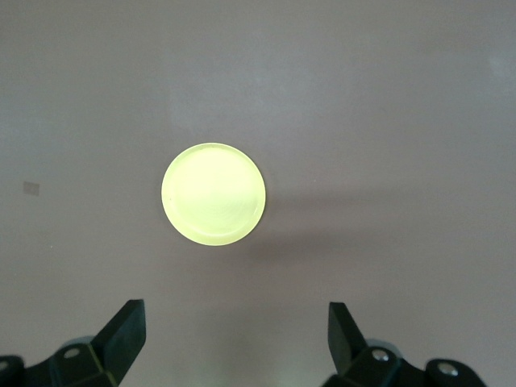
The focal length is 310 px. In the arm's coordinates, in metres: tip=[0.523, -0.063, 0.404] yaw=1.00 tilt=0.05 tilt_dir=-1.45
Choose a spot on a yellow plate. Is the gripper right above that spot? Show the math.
Yellow plate: pixel (212, 194)
Where the gripper would land: (261, 194)
Gap right in the image: about -0.088 m
Gap up in the image: about 0.000 m
Image right, in the arm's axes = (cos(yaw), sin(yaw)) = (cos(1.00), sin(1.00)) = (0.540, 0.841)
Image up, in the arm's axes = (-sin(yaw), cos(yaw)) = (-0.841, 0.540)
Move = gap right * image right + gap up * image up = -0.088 * (0.540, 0.841) + 0.000 * (-0.841, 0.540) = (-0.048, -0.074) m
Target = tip + move = (0.523, -0.063) + (-0.048, -0.074) = (0.475, -0.137) m
Length of the move = sqrt((-0.048)^2 + (-0.074)^2) = 0.088 m
Lined up (within 0.02 m)? 0.088 >= 0.02, so no
